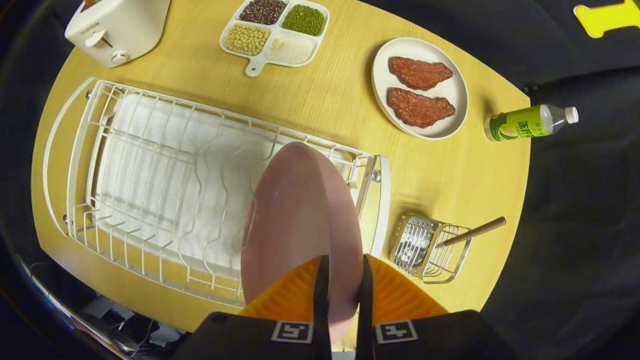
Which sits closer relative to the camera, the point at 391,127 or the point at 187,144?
the point at 187,144

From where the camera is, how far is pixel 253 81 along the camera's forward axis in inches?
12.33

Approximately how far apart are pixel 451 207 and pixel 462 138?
0.15m

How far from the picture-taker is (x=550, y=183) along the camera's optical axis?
0.51m

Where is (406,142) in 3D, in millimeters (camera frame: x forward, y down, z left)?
(363, -67, -136)

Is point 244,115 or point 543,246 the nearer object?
point 244,115

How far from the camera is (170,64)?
28.3 cm

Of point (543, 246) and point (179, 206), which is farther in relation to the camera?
point (543, 246)

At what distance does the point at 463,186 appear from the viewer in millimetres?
388

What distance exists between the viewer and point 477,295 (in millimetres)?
417

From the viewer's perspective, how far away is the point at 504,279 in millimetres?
502

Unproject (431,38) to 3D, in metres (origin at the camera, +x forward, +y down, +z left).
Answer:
(0.373, -0.326, -0.220)

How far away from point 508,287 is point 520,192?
13.31 inches

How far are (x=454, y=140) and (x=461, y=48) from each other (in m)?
0.35

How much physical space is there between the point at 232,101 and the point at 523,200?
0.65m

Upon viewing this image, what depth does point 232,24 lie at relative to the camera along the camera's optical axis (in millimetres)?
287

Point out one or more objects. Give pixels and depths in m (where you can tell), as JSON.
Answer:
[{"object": "green bottle", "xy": [528, 122], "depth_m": 0.293}, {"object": "white toaster", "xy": [122, 11]}, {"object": "white wire dish rack", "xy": [163, 181]}, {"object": "brown handle", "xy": [472, 232]}, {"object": "pink plate", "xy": [300, 223]}, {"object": "small wire basket", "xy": [428, 247]}]

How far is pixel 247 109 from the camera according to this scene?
12.32 inches
